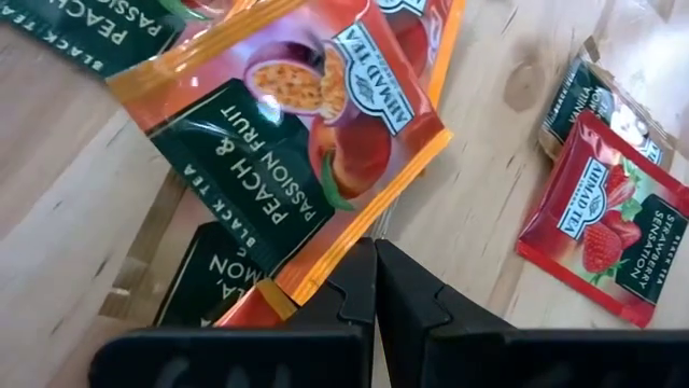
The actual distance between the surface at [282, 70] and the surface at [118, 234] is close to 6cm.
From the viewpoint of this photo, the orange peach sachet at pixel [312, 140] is 9cm away.
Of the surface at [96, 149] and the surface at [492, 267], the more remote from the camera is the surface at [492, 267].
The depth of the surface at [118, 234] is 9cm.
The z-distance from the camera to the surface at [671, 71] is 19cm.
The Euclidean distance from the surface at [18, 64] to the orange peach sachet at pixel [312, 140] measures 7cm.
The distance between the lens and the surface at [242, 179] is 8cm.
